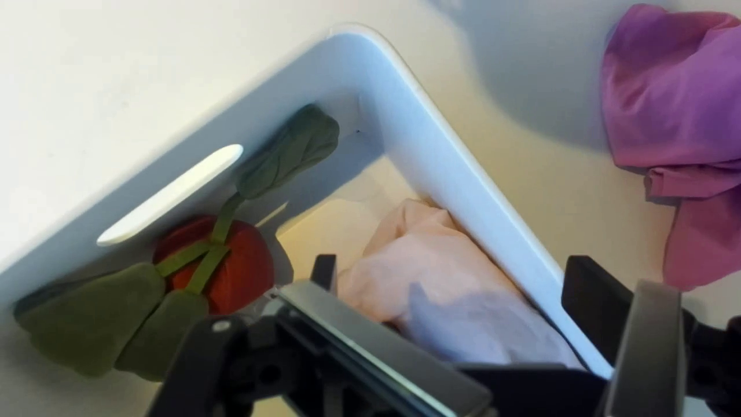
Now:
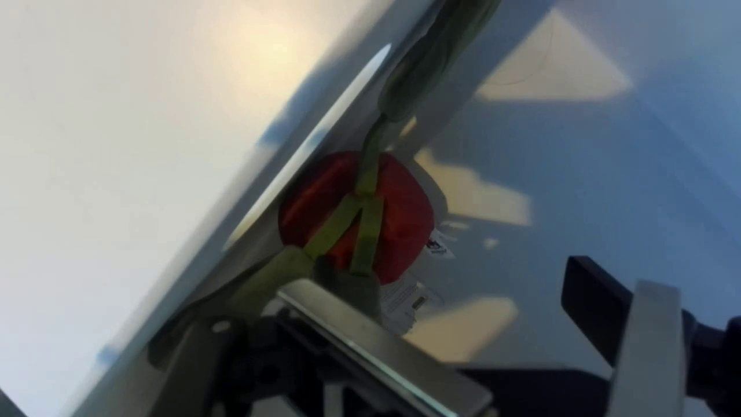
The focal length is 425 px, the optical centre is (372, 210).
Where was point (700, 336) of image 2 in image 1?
on the gripper
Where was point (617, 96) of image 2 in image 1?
hidden
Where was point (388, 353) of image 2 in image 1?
on the gripper
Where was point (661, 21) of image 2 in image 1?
[526, 208]
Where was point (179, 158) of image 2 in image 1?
hidden
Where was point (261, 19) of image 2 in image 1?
hidden
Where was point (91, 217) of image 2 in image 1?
hidden
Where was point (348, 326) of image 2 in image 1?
on the gripper
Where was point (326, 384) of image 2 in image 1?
on the gripper
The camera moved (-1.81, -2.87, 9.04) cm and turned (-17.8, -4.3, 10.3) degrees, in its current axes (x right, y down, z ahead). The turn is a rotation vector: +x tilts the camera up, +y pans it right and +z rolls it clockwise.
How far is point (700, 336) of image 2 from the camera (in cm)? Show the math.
In image 1: it moves with the camera, so can't triangulate
Depth by eye ≈ 11.5 cm
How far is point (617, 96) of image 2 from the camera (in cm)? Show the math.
In image 1: hidden, so can't triangulate
Depth by eye ≈ 25.2 cm
